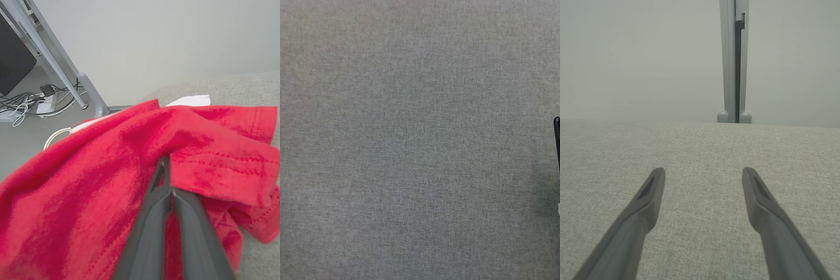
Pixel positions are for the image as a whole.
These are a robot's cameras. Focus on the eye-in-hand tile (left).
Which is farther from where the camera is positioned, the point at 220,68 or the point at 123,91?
the point at 123,91

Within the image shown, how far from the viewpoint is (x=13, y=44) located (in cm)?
180.5

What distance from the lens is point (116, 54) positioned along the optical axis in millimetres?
663

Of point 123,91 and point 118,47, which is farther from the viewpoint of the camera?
point 123,91

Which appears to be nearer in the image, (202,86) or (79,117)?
(202,86)

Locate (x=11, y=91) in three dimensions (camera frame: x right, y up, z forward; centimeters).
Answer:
(-106.0, 40.2, 179.5)

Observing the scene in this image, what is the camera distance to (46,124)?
1187 millimetres

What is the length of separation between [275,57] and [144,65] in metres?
0.395

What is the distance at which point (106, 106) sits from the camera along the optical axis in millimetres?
890

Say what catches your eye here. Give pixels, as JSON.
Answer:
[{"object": "slanted metal frame leg", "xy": [48, 55]}, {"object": "garment", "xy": [83, 186]}]

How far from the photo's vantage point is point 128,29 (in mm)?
577

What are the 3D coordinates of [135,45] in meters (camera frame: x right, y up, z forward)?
(-0.013, 0.291, 0.609)

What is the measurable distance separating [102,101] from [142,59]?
0.302 metres

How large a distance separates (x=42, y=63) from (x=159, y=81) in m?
1.695

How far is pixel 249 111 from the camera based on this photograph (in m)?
0.149

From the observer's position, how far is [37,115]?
1281 mm

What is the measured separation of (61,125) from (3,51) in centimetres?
110.9

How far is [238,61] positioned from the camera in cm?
51.6
